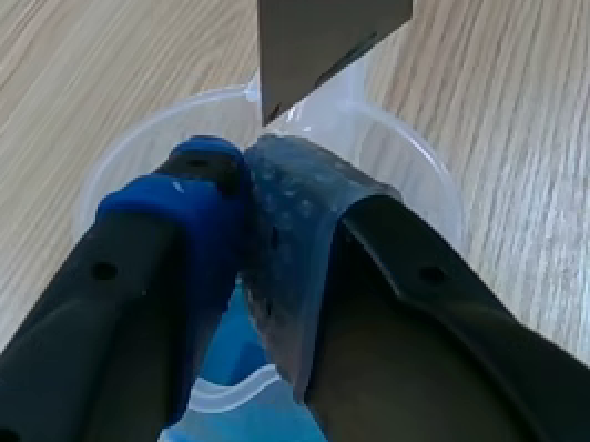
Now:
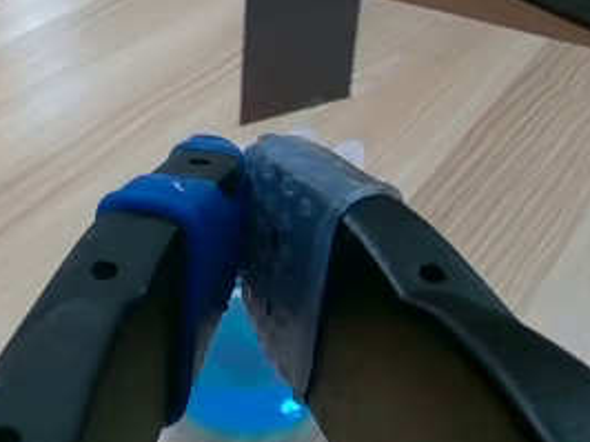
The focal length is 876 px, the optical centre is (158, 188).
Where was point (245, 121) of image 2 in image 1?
[278, 114]
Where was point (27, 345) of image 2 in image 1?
on the gripper
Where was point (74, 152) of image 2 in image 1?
out of view
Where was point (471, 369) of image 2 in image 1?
on the gripper
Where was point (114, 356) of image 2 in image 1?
on the gripper
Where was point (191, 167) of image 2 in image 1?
on the gripper
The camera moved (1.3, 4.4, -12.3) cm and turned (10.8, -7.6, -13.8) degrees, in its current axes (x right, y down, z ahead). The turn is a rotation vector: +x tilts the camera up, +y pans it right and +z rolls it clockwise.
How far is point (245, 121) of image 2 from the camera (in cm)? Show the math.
In image 1: (278, 114)
Lens distortion: small
Without the rotation = (278, 114) rotated by (-10.8, 7.6, 13.8) degrees = (394, 325)
Disparity in y = 325 − 121 = 204 px
Pixels from centre = 325 − 188 = 137 px
Depth = (focal length × move down − pixels from centre × move ahead) / disparity = (876 × 4.4 − 137 × (-12.3)) / 204 = (3854.4 − (-1685.1)) / 204 = 5539.5 / 204 = 27.2 cm
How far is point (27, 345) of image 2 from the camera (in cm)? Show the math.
In image 1: it moves with the camera, so can't triangulate
Depth by eye ≈ 8.0 cm
